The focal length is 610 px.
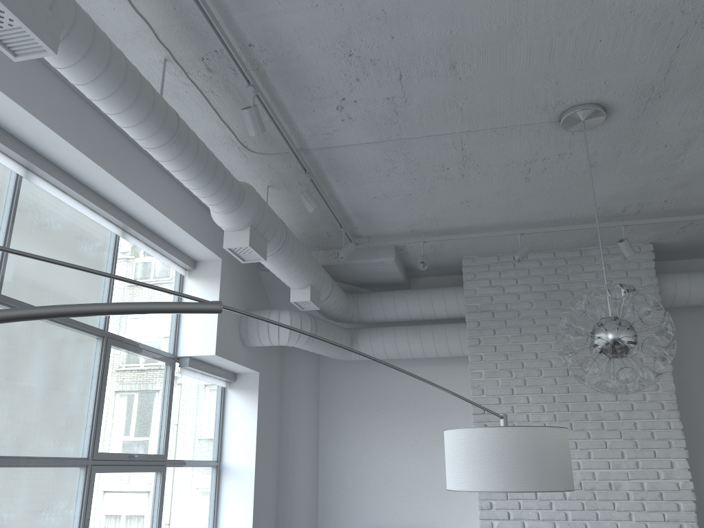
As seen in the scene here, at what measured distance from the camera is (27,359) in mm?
19385

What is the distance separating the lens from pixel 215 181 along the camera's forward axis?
3221mm

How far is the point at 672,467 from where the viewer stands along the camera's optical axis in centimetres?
483

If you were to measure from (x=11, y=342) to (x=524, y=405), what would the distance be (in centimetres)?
1776

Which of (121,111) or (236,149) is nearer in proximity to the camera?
(121,111)

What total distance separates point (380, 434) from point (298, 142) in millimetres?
3358

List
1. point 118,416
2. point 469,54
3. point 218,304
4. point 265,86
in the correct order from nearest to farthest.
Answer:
1. point 218,304
2. point 469,54
3. point 265,86
4. point 118,416

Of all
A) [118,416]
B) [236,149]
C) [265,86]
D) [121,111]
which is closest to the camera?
[121,111]

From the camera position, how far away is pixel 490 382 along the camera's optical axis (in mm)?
5329

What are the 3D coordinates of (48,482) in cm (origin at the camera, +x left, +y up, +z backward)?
(962, -691, -1931)

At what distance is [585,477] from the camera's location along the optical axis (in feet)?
16.2

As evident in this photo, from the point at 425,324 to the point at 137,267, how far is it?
3288 cm

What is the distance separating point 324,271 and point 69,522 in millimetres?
19099

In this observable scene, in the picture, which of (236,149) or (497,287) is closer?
(236,149)

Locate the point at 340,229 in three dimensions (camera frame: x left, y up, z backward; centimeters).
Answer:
(9, 28, -483)

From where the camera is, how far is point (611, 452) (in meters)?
4.95

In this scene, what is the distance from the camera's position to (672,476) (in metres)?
4.80

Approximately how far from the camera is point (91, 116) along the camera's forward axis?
10.9 ft

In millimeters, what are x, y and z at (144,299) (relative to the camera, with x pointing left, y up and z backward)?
(12340, -2101, -36177)

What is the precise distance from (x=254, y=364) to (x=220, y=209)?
2.28 meters

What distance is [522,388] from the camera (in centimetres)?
525

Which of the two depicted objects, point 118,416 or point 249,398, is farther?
point 118,416

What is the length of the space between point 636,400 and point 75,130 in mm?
4592
